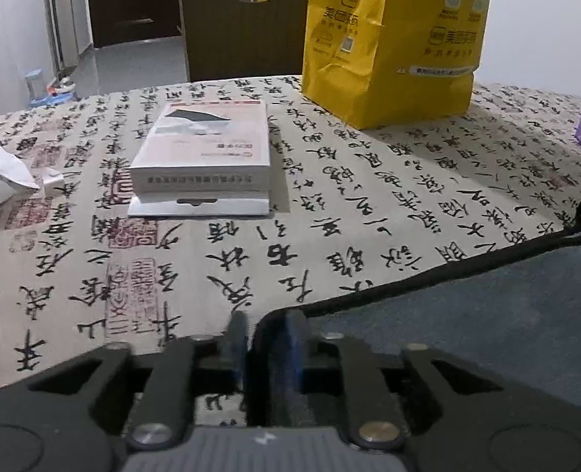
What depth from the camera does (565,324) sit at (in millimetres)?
170

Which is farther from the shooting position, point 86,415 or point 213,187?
point 213,187

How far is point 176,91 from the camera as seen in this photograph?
0.424 m

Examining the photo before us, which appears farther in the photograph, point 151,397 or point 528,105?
point 528,105

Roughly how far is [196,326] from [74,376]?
103mm

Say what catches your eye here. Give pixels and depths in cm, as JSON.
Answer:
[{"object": "towel", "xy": [503, 326], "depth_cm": 17.0}, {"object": "bench", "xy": [218, 253], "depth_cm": 21.7}, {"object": "white box", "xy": [205, 146], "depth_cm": 26.5}]

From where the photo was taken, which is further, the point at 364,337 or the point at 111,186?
the point at 111,186

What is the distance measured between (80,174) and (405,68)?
292mm

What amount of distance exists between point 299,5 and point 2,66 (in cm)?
210.0

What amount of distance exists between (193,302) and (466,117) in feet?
1.254

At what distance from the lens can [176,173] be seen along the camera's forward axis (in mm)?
247

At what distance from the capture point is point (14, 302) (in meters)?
0.174

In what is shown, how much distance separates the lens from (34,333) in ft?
0.529

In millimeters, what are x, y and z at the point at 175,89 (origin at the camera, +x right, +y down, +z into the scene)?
(-137, -177, 432)

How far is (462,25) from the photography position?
29.9cm

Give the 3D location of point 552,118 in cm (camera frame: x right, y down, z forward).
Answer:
(39.2, -17.0, 46.2)

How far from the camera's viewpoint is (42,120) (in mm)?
365

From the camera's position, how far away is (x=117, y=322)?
0.174 meters
